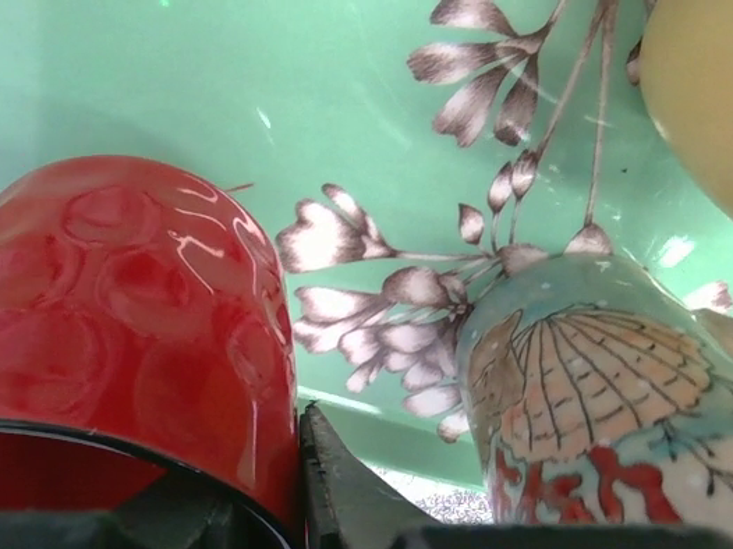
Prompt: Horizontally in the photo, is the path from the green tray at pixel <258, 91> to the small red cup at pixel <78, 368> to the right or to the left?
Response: left

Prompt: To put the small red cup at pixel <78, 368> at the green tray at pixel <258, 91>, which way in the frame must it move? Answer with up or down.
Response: up

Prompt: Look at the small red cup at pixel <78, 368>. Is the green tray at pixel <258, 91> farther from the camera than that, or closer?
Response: farther

